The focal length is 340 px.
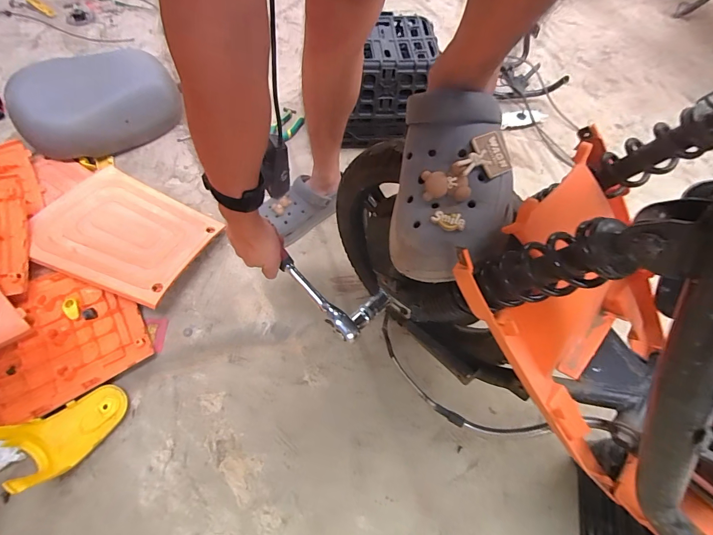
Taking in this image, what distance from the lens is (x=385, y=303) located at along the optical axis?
1.630ft

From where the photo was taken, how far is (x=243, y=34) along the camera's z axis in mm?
226

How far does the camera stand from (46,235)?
64.2cm

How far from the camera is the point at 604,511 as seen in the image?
0.518 m

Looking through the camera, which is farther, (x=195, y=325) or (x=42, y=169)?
(x=42, y=169)

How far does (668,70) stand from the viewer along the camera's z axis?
3.866ft

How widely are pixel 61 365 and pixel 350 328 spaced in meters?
0.536

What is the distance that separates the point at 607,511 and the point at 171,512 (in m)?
0.661

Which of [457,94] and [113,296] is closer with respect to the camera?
[457,94]

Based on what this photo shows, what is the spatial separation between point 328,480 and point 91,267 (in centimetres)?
59.1

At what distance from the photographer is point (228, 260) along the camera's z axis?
0.726m

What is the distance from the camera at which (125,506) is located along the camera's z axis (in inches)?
19.94

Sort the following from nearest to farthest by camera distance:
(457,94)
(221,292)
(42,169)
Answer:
(457,94) < (221,292) < (42,169)

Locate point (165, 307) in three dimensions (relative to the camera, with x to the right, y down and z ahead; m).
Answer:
(-0.387, 0.080, 0.665)

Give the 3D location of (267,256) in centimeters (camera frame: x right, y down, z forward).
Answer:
(-12.4, -1.4, 46.1)

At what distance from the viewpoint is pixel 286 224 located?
2.390ft

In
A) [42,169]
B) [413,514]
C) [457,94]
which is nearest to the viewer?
[457,94]

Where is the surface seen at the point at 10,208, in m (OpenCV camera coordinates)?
(-0.671, -0.114, 0.629)

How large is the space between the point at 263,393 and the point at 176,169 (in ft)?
1.973

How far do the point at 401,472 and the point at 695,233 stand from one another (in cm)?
53.5

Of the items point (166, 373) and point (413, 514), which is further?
point (166, 373)

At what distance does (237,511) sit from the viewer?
52.0cm

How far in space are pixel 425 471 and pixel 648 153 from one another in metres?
0.534
